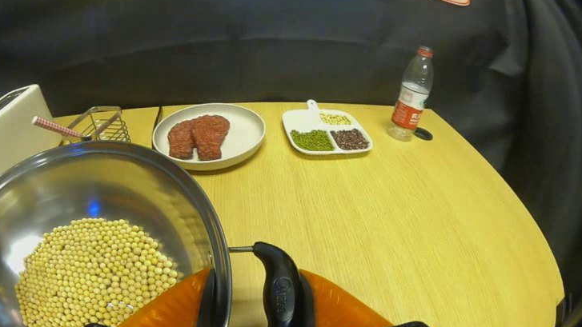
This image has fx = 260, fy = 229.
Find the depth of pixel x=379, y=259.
296 millimetres

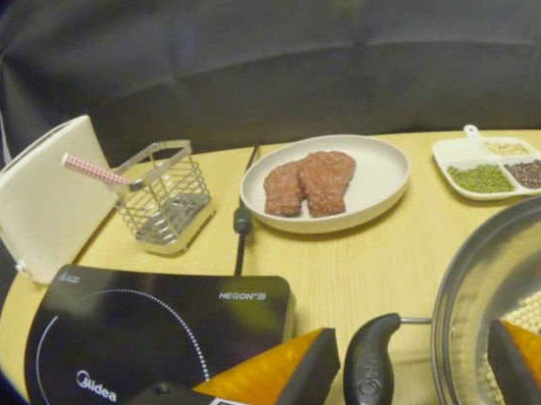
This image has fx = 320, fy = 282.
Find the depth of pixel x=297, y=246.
334 millimetres

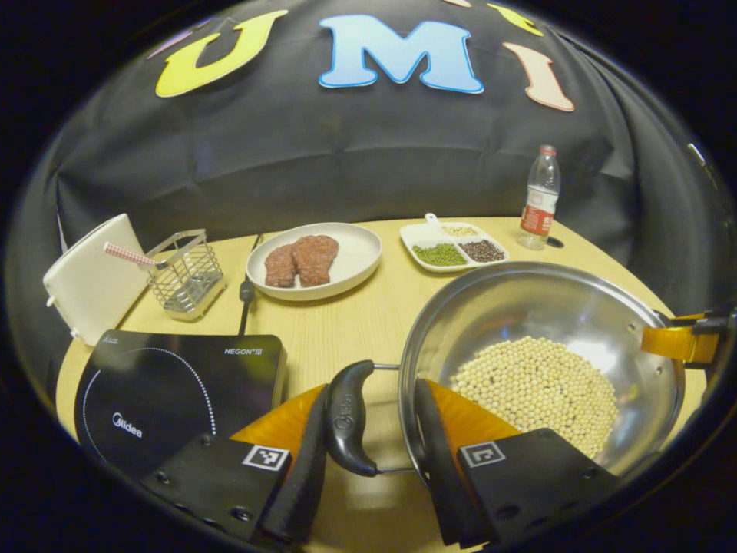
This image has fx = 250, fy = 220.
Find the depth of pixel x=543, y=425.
125 millimetres

